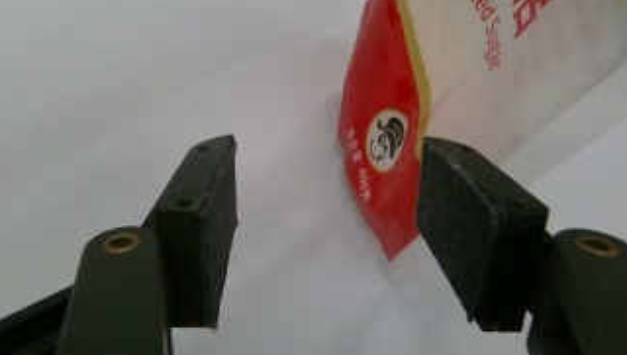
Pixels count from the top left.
[INFO] point 434,322 depth estimate: 165 mm.
[INFO] point 420,132 depth estimate: 132 mm.
[INFO] point 463,283 depth estimate: 85 mm.
[INFO] point 177,128 depth estimate: 177 mm.
[INFO] point 488,228 depth estimate: 75 mm.
[INFO] point 228,85 depth estimate: 194 mm.
[INFO] point 392,22 depth from viewpoint: 148 mm.
